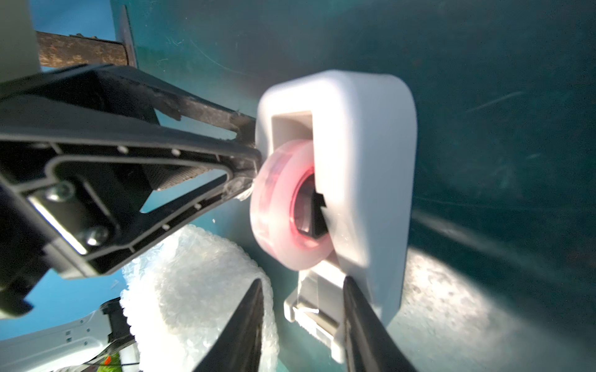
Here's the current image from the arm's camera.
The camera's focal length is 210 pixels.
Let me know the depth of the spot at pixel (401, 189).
~8.8 cm.

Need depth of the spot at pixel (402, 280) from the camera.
~10.6 cm.

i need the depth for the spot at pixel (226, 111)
~10.9 cm.

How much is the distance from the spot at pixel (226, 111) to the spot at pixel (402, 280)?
~12.1 cm.

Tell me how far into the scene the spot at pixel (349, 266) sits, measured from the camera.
~8.7 cm.

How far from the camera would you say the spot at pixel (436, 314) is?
~10.1 cm.

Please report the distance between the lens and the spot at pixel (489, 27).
~7.4 cm.

